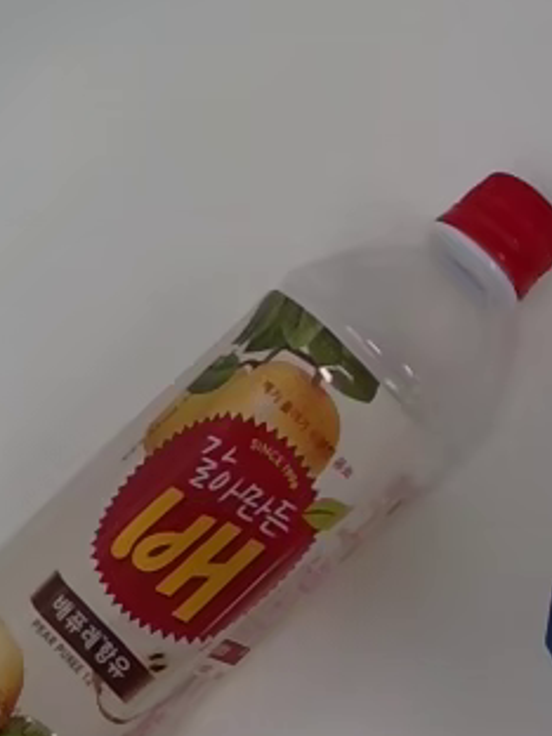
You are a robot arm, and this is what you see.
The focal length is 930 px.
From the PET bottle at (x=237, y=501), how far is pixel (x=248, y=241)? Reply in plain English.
Looks like 118 mm.
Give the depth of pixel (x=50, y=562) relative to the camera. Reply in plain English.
I'd estimate 227 mm.
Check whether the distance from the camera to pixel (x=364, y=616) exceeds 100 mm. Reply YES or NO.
YES
